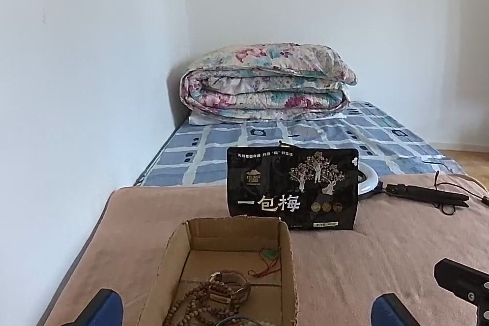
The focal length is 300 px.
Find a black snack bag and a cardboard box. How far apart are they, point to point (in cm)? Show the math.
Black snack bag: at (306, 187), depth: about 53.1 cm
Cardboard box: at (206, 246), depth: about 50.8 cm
Offset in the image plane: about 20.3 cm
Depth offset = 53.1 - 50.8 = 2.3 cm
Total distance = sqrt(offset in the image plane^2 + depth offset^2) = sqrt(20.3^2 + 2.3^2) = 20.4 cm
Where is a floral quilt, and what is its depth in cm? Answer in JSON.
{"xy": [263, 80], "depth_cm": 117.4}
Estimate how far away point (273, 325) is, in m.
0.361
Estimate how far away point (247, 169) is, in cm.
53.3
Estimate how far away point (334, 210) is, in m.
0.527
